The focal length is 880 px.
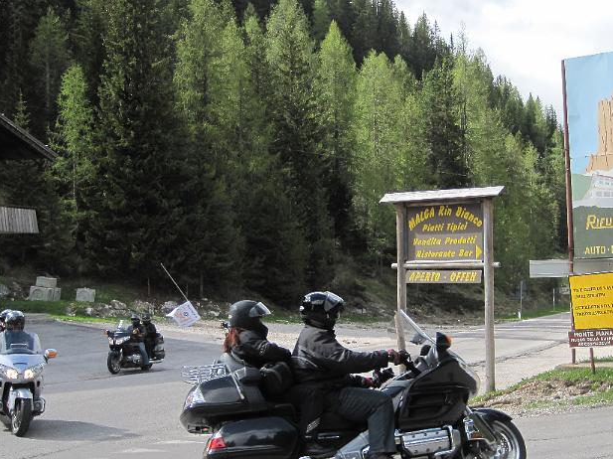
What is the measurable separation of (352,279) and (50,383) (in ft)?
135

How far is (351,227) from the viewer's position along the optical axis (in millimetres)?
66772

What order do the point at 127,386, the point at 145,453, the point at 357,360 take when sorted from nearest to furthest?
1. the point at 357,360
2. the point at 145,453
3. the point at 127,386

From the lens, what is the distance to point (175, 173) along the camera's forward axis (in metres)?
47.3

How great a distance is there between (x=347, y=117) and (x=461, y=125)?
9456 millimetres

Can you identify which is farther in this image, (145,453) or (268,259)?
(268,259)

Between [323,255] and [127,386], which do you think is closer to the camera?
[127,386]

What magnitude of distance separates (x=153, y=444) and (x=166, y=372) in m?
9.64

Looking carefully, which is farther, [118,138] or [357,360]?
[118,138]

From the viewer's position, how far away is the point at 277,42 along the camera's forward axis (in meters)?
71.2

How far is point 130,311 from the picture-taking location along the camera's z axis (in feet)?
132

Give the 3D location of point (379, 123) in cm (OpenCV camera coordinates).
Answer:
(576, -838, 6988)

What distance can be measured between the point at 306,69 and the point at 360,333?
34.2 meters

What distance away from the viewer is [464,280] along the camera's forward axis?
13825 millimetres

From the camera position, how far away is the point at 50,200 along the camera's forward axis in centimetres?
4748

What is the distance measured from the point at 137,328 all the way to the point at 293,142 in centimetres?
4008

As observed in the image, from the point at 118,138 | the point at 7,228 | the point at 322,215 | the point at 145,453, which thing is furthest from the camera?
the point at 322,215

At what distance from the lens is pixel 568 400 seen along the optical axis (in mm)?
12857

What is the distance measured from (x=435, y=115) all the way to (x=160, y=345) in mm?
49174

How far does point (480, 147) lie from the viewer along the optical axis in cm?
7171

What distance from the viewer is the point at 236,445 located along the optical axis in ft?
22.5

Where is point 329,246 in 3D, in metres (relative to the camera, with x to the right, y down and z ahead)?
(1.44, 1.09, 55.15)

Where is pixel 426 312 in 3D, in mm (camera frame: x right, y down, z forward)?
(7843, 5412, 56962)
